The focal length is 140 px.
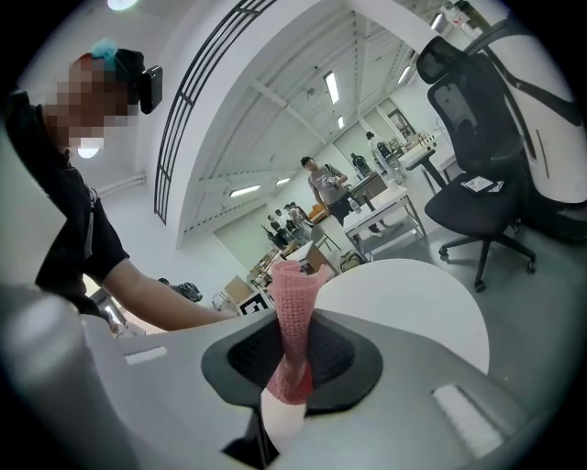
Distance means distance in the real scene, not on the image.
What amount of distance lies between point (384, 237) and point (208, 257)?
4.065 meters

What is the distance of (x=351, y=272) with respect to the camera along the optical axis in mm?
441

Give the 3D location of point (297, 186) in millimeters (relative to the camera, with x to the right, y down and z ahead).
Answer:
(199, -2250, 5746)

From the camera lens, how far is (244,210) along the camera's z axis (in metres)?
5.277

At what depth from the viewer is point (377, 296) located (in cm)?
28.5

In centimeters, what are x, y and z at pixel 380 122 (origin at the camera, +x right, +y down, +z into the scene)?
(340.2, -455.7, 394.0)

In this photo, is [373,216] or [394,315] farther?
[373,216]

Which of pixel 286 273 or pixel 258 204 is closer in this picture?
pixel 286 273

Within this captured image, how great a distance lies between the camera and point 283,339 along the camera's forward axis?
0.291 ft

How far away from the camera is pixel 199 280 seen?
3.077 meters

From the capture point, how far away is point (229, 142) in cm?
203.4

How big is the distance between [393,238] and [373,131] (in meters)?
5.554

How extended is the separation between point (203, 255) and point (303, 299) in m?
4.223

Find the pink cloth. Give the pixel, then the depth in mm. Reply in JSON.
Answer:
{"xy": [293, 330], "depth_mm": 84}

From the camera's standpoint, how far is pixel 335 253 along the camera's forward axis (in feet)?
9.937

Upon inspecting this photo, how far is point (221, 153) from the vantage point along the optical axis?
2123mm

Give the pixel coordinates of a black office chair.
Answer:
(477, 120)

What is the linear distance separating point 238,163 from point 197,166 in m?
1.282

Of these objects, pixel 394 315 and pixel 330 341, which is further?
pixel 394 315
